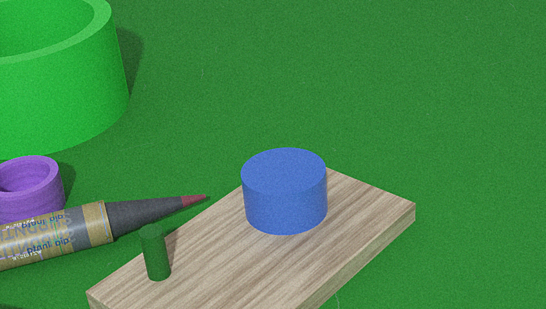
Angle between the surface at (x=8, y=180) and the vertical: 2°
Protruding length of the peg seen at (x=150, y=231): 2 cm
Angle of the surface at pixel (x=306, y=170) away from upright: 90°
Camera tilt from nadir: 58°
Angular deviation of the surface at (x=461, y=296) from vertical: 90°
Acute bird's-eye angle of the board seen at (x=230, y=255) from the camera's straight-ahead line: 45°
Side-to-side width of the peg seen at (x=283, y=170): 3 cm
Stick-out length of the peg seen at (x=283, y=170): 2 cm
